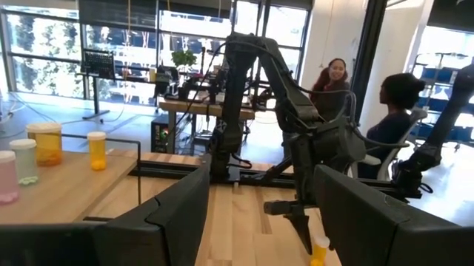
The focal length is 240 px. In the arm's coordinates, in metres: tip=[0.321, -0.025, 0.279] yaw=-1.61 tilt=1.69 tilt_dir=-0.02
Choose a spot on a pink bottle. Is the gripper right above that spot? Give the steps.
Pink bottle: at (9, 181)
Where the gripper would land: below the image
Error right in the image ≈ -0.280 m
Error up in the image ≈ 0.165 m
Image right, in the arm's axes = (cos(yaw), sin(yaw)) = (cos(-1.61), sin(-1.61)) = (-0.039, -0.999)
Image up, in the arm's axes = (-sin(yaw), cos(yaw)) = (0.999, -0.039)
Move = error right × image right + error up × image up = -0.280 × (-0.039, -0.999) + 0.165 × (0.999, -0.039) = (0.176, 0.273) m
Goal = tip + move = (0.321, -0.025) + (0.176, 0.273) = (0.497, 0.248) m
Distance to move = √(0.176² + 0.273²) = 0.325 m
Lined up (within 0.02 m)? 0.325 ≥ 0.02, so no
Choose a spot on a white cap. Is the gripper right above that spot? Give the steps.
White cap: at (20, 144)
Where the gripper would land: below the image
Error right in the image ≈ -0.297 m
Error up in the image ≈ 0.203 m
Image right, in the arm's axes = (cos(yaw), sin(yaw)) = (cos(-1.61), sin(-1.61)) = (-0.039, -0.999)
Image up, in the arm's axes = (-sin(yaw), cos(yaw)) = (0.999, -0.039)
Move = error right × image right + error up × image up = -0.297 × (-0.039, -0.999) + 0.203 × (0.999, -0.039) = (0.214, 0.289) m
Goal = tip + move = (0.321, -0.025) + (0.214, 0.289) = (0.535, 0.264) m
Distance to move = √(0.214² + 0.289²) = 0.360 m
Lined up (within 0.02 m)? 0.360 ≥ 0.02, so no
